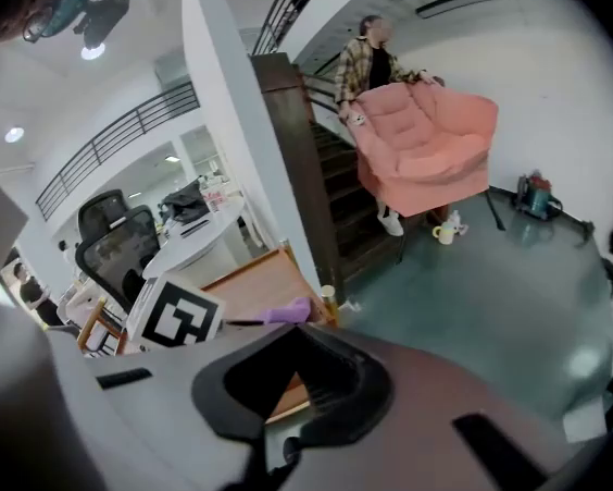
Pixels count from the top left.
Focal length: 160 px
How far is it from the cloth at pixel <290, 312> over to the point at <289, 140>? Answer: Around 20.8 inches.
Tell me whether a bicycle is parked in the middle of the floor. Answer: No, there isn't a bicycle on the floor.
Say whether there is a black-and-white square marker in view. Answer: Yes, a black-and-white square marker is in view.
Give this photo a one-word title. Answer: Workspace
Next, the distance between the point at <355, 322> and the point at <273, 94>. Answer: Around 44.3 inches.
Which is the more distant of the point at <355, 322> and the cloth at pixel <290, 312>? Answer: The point at <355, 322>.
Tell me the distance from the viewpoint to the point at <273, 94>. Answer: Around 16.2 inches.
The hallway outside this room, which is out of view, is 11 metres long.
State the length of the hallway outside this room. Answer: The hallway is 11 metres long.
